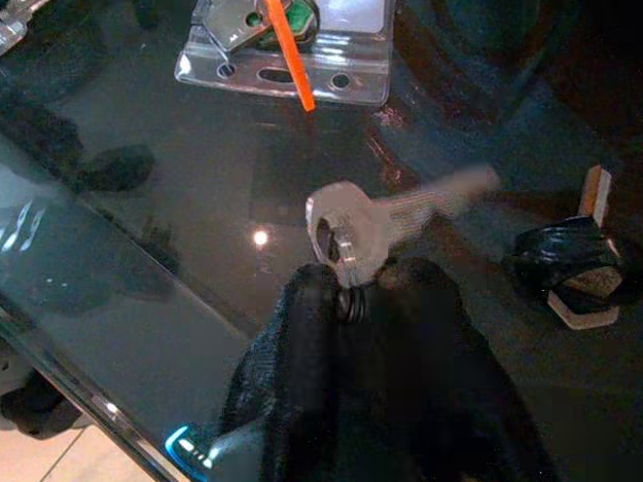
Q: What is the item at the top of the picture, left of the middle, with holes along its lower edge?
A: A clear plastic badge holder
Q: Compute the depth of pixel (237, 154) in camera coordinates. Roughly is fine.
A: 12 cm
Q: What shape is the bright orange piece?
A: It is a long, thin, straight strip.
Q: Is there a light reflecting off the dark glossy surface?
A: Yes, a bright spot of light is reflected on the surface.
